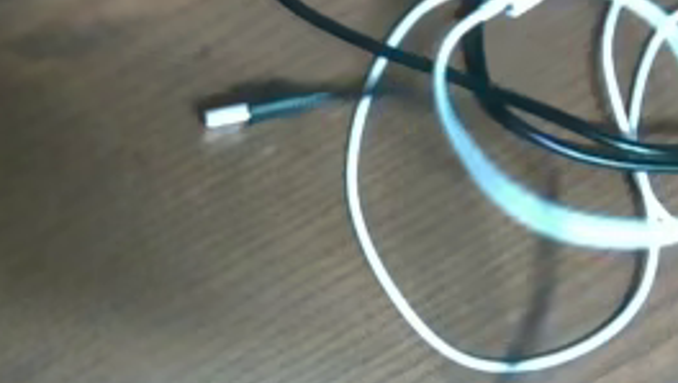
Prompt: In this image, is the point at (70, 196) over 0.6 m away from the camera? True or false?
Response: False.

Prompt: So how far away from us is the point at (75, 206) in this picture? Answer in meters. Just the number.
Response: 0.238

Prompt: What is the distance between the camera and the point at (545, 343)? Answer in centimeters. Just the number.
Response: 26.1

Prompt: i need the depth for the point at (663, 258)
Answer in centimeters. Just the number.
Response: 27.6

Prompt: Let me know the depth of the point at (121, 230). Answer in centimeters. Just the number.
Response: 24.0

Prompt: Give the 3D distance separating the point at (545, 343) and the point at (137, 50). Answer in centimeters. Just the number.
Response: 15.4

